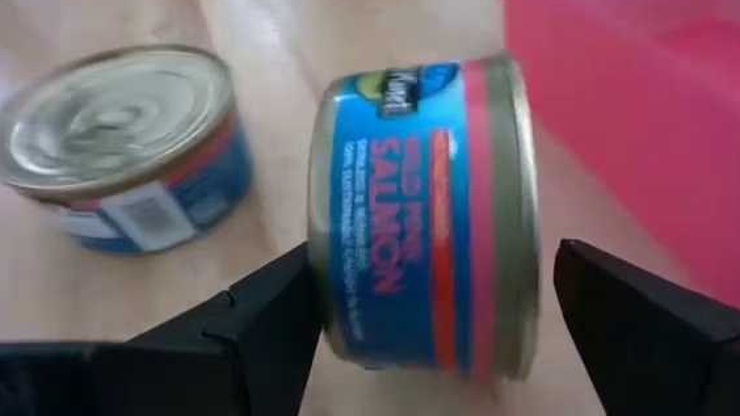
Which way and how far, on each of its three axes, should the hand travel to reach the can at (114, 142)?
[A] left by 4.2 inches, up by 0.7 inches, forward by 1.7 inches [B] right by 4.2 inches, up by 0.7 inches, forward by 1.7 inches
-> A
